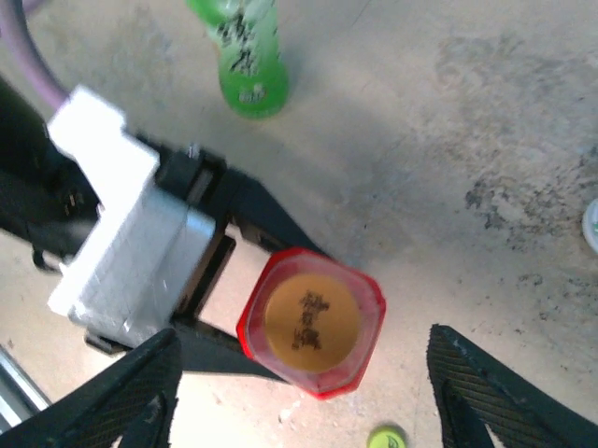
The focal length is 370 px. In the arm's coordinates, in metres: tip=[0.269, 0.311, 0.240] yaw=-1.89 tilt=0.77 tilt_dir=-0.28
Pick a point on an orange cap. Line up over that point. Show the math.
Orange cap: pixel (311, 322)
Where the gripper would land: (306, 344)
Gap right in the picture ≈ 0.002 m
Gap up in the picture ≈ 0.006 m
Picture right, in the arm's axes = (cos(yaw), sin(yaw)) = (cos(-1.89), sin(-1.89)) = (-0.314, -0.949)
Picture up, in the arm's axes = (-sin(yaw), cos(yaw)) = (0.949, -0.314)
Move = gap right × picture right + gap up × picture up = 0.002 × (-0.314, -0.949) + 0.006 × (0.949, -0.314) = (0.005, -0.004) m
New position = tip + move = (0.269, 0.311) + (0.005, -0.004) = (0.274, 0.307) m
Length of the move = √(0.005² + (-0.004)²) = 0.006 m
Already lined up (within 0.02 m)? 0.006 < 0.02, so yes
